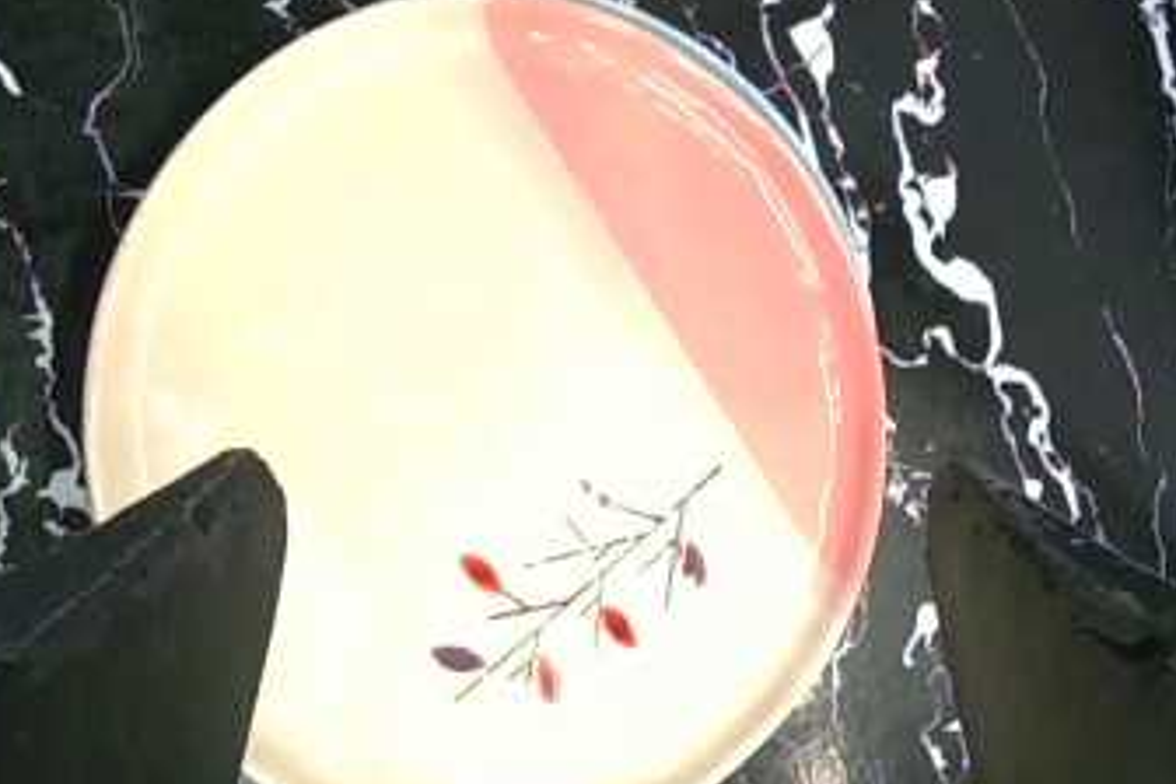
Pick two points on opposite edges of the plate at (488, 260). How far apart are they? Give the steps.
Actual size ≈ 20.7 cm
Edge pixels: (287, 47), (713, 783)
Size in pixels = √((713 − 287)² + (783 − 47)²) = 850 px
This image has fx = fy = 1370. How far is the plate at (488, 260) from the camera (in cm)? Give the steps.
Depth = focal length × actual size / size in pixels = 1370 × 20.7 / 850 = 33.4 cm
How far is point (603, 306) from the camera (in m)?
0.35
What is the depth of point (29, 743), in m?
0.09
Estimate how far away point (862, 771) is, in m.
0.40
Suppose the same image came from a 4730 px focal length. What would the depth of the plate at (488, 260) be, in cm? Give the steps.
Depth = focal length × actual size / size in pixels = 4730 × 20.7 / 850 = 115.2 cm
